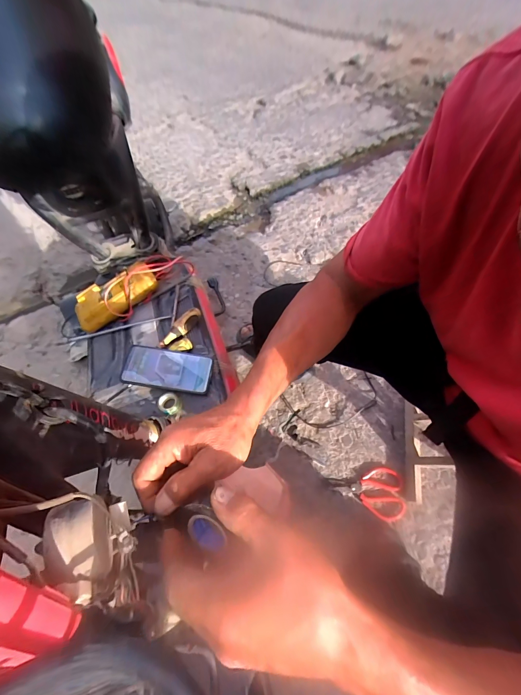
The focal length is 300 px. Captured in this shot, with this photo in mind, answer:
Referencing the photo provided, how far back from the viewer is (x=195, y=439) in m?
0.28

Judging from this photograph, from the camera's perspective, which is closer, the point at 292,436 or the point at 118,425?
the point at 118,425

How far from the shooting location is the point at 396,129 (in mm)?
1698

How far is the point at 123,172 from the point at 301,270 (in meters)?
0.76

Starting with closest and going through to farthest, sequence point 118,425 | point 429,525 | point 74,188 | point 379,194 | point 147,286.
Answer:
point 118,425 → point 74,188 → point 147,286 → point 429,525 → point 379,194

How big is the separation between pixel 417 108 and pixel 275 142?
88.7 centimetres

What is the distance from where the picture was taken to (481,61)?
0.699 ft

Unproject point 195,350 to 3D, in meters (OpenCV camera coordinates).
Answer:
(-0.133, 0.006, 0.619)

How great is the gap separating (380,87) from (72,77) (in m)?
2.18

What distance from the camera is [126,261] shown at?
0.76 m

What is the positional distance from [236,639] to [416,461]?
72.8 centimetres

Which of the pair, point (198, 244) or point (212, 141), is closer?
point (198, 244)

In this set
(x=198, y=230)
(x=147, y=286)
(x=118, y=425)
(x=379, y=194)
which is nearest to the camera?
(x=118, y=425)

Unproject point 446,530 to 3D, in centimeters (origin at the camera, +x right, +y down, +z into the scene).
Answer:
(44.4, 43.6, 71.5)

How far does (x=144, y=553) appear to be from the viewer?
0.939 ft

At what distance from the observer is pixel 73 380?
110.5cm

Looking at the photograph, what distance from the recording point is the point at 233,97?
2.15 m

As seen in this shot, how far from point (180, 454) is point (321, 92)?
2.49m

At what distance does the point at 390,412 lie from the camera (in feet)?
2.83

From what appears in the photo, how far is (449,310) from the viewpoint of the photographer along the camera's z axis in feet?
1.05

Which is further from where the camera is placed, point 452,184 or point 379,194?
point 379,194

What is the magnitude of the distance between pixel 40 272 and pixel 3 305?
232 millimetres

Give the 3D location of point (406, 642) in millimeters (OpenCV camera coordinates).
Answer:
(95, 191, 195)
